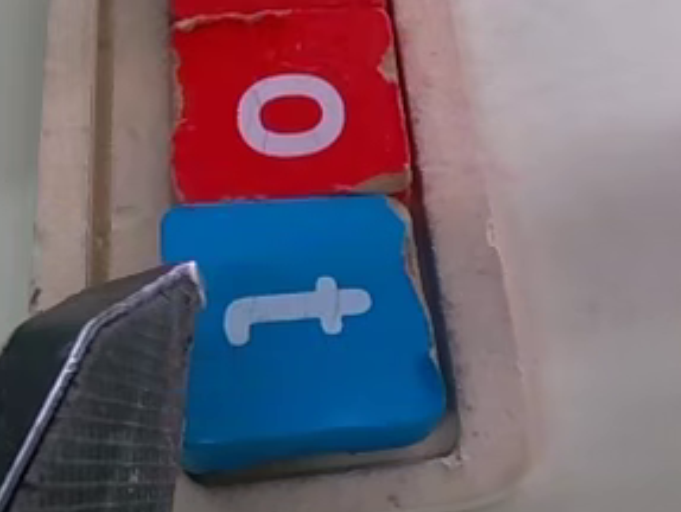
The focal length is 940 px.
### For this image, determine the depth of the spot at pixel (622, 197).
The camera is 0.129 m from the spot at pixel (622, 197).

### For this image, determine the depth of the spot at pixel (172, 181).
The camera is 0.121 m from the spot at pixel (172, 181).

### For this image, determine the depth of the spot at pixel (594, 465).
The camera is 0.111 m from the spot at pixel (594, 465).

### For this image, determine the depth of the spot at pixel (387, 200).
The camera is 0.117 m from the spot at pixel (387, 200).

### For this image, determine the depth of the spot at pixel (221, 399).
The camera is 0.106 m from the spot at pixel (221, 399).

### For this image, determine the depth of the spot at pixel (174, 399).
The camera is 0.093 m from the spot at pixel (174, 399).

